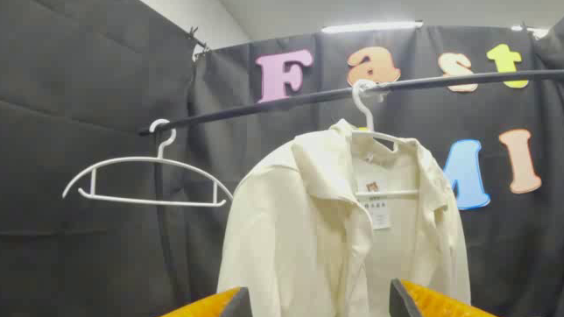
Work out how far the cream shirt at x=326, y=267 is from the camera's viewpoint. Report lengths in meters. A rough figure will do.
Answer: roughly 0.33 meters
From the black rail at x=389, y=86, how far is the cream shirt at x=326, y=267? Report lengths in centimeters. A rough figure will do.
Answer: roughly 32 centimeters
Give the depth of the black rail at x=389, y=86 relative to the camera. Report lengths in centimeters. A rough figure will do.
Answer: roughly 41 centimeters
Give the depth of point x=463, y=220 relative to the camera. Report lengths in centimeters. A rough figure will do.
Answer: roughly 83 centimeters
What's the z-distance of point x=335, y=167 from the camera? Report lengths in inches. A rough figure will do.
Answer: roughly 13 inches
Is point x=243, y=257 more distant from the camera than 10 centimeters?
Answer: yep
